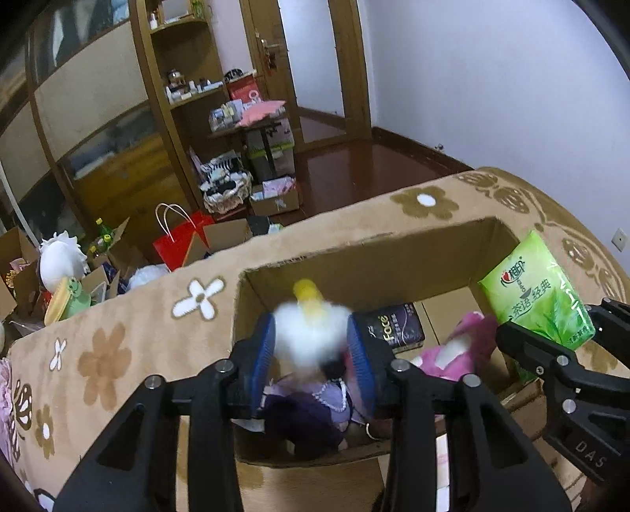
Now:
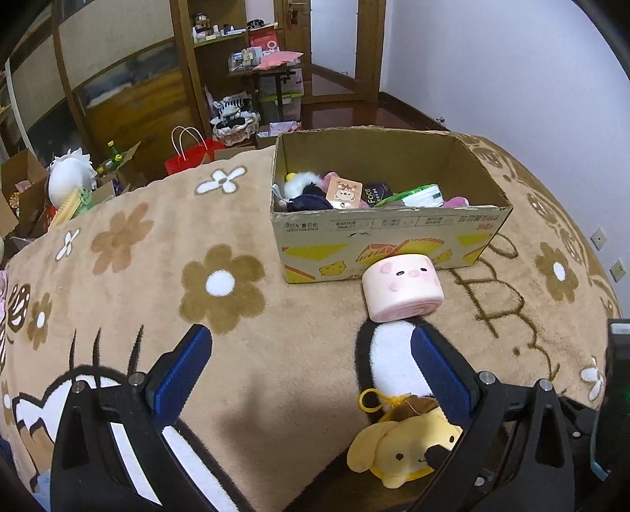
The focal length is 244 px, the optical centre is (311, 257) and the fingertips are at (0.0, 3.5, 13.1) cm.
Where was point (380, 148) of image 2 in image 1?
[397, 261]
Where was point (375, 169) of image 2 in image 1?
[392, 285]
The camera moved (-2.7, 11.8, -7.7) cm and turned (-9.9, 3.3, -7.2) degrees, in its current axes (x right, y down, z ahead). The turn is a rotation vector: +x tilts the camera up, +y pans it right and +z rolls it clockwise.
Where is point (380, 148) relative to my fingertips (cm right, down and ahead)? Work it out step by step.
In image 1: (397, 261)
Lens distortion: too large to triangulate
Depth ~ 28.3 cm
Right of the camera ~ 8.9 cm
Down from the camera ~ -14.1 cm
Offset = (right, down, depth) - fingertips = (8.9, -14.1, 28.3) - (0.0, 3.5, 13.1) = (8.9, -17.6, 15.2) cm
Is that point where the fingertips would close? no
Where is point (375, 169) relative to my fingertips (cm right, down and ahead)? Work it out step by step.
In image 1: (392, 285)
Lens distortion: too large to triangulate
Depth ~ 31.0 cm
Right of the camera ~ 8.6 cm
Down from the camera ~ -11.9 cm
Offset = (right, down, depth) - fingertips = (8.6, -11.9, 31.0) - (0.0, 3.5, 13.1) = (8.6, -15.4, 17.9) cm
Is that point where the fingertips would close? no
